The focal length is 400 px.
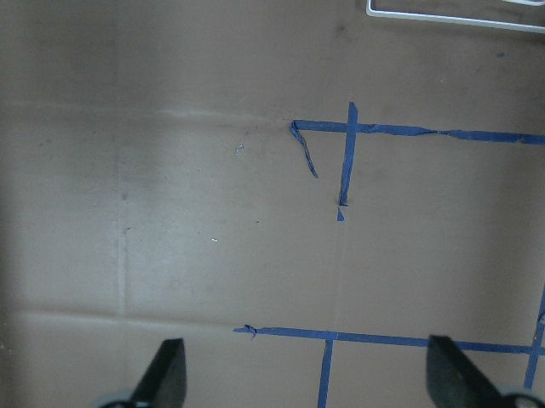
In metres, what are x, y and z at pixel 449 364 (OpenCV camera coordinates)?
(0.056, 0.051, 0.125)

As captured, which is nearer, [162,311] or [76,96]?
[76,96]

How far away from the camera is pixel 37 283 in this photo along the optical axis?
469 mm

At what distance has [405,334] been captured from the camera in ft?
1.52

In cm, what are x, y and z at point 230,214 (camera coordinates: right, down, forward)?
(-4.9, 1.2, 44.4)

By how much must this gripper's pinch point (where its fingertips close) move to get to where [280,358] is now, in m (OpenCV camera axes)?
(-0.004, 0.128, 0.314)

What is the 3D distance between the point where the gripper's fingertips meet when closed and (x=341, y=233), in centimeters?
29.1

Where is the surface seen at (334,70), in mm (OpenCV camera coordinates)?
(62, -139, 411)

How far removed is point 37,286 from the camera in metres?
0.47

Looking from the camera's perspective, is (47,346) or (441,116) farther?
(47,346)

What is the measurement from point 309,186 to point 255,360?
22.1 centimetres

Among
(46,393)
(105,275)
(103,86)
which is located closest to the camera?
(103,86)

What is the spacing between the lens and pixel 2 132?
1.432ft

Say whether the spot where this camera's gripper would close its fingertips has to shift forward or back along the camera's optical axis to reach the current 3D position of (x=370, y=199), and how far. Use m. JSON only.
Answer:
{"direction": "forward", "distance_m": 0.275}

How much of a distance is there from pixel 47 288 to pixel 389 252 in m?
0.40

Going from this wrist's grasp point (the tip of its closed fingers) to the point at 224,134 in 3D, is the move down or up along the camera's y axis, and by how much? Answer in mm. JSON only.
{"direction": "up", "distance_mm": 133}

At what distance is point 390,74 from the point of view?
0.41 meters

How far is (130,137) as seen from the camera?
17.01 inches

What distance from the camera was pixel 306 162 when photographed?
1.411ft

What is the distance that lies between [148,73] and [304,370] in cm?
38.3

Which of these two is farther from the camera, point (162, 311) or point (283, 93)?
point (162, 311)

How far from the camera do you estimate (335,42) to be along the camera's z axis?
15.99 inches

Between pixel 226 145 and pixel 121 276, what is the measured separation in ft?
0.65

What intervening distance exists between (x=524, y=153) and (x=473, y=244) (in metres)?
0.11

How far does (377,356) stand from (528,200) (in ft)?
0.80

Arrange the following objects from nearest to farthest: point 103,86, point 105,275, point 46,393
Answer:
point 103,86
point 105,275
point 46,393

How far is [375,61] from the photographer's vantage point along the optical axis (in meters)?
0.41
